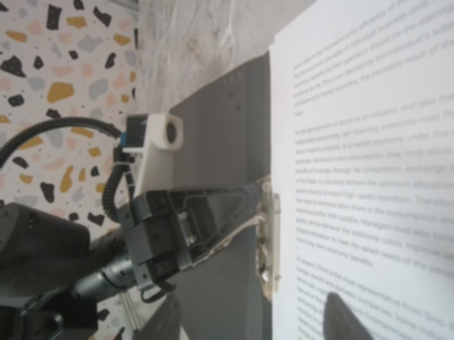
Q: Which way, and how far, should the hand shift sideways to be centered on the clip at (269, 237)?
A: Right by 17 millimeters.
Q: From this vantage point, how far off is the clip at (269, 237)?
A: Approximately 208 millimeters.
